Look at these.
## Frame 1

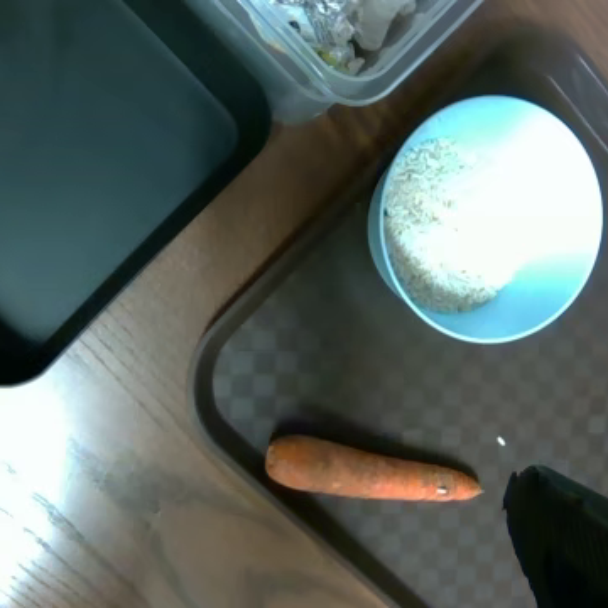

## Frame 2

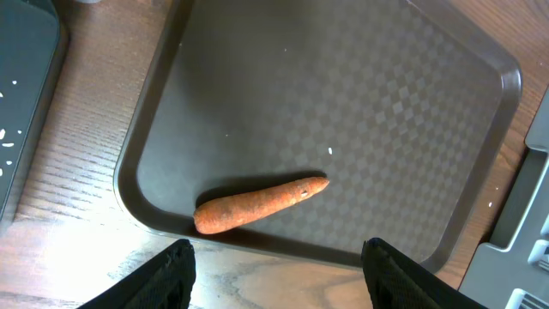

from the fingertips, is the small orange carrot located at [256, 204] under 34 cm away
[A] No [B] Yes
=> [B]
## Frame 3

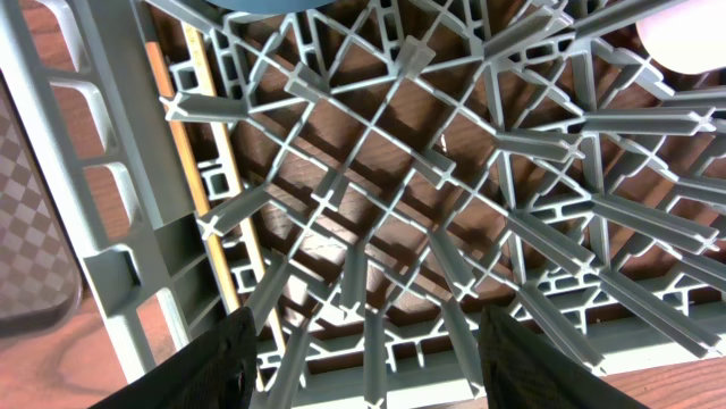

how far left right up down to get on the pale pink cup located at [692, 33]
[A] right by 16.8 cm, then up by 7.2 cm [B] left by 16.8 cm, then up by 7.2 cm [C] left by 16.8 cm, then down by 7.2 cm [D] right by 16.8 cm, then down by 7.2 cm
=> [A]
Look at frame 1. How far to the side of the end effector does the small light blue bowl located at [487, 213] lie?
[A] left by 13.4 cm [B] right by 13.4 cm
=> [B]
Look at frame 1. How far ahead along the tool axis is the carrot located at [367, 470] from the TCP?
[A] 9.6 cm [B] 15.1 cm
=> [B]
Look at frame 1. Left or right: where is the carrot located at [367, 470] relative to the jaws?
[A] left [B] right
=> [B]
